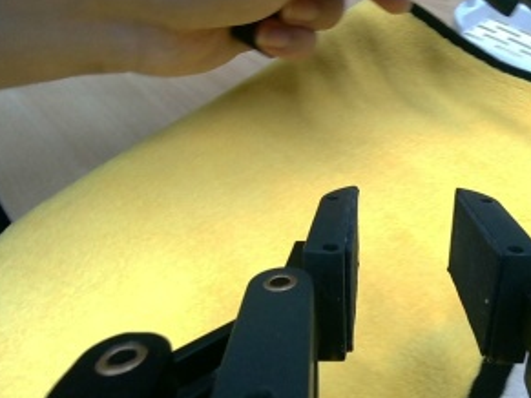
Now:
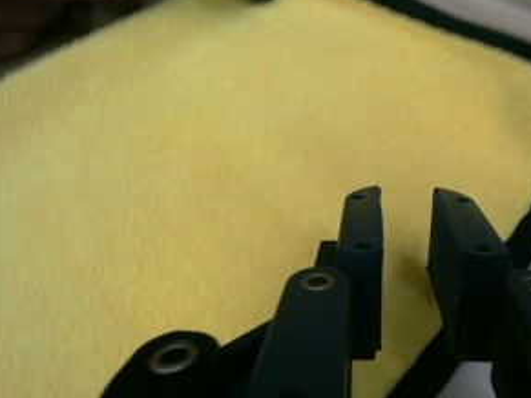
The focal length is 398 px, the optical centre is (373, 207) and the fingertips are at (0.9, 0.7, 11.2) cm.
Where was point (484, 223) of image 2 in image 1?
[513, 224]
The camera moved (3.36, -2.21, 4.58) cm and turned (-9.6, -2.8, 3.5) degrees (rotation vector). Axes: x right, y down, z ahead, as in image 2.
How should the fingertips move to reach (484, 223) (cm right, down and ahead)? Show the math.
In image 1: (513, 224)
Lens distortion: small
Corrected for the turn = (513, 224) rotated by (9.6, 2.8, -3.5) degrees = (535, 147)
Parallax in y = 147 - 223 = -76 px
Pixels from centre = 147 - 207 = -60 px
Depth = (focal length · move down - pixels from centre · move ahead) / parallax = (398 · (-2.21) - (-60) · 4.58) / (-76) = (-879.58 - (-274.8)) / (-76) = -604.78 / (-76) = 8.0 cm
Right of the camera = (x - centre x) · depth / focal length = (484 - 373) · 8.0 / 398 = 2.2 cm
Down from the camera = (y - centre y) · depth / focal length = (223 - 207) · 8.0 / 398 = 0.3 cm
From the fingertips = (right, down, depth) - fingertips = (2.2, 0.3, 8.0) - (0.9, 0.7, 11.2) = (1.3, -0.4, -3.2) cm
Between the fingers? maybe
